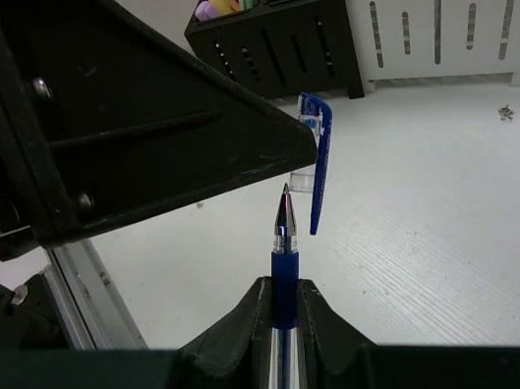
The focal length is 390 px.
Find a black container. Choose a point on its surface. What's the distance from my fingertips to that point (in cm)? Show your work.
Where the fingertips would meet: pixel (283, 287), depth: about 14.9 cm
Black container: pixel (281, 48), depth: about 43.8 cm
Ahead = object depth - fingertip depth = 43.8 - 14.9 = 28.9 cm
Right of the fingertips: about -0.2 cm
Down from the fingertips: about -23.1 cm
Distance = sqrt(ahead^2 + right^2 + down^2) = sqrt(28.9^2 + (-0.2)^2 + (-23.1)^2) = 37.0 cm
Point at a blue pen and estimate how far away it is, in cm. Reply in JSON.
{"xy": [285, 251], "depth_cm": 14.3}
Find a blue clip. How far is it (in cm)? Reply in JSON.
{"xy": [314, 107], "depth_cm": 13.7}
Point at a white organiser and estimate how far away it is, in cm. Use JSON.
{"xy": [406, 37], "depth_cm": 40.4}
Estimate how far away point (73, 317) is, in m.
0.445
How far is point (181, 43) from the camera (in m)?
0.649
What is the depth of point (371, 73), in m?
0.455
